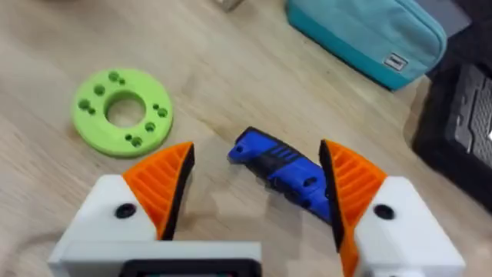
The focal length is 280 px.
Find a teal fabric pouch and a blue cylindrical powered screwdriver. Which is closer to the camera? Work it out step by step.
Teal fabric pouch: at (369, 35), depth ≈ 38.1 cm
Blue cylindrical powered screwdriver: at (284, 171), depth ≈ 29.1 cm
Compare the depths: 29.1 < 38.1
Answer: blue cylindrical powered screwdriver
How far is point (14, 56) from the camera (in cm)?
26.7
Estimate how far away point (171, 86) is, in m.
0.315
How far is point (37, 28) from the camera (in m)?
0.281
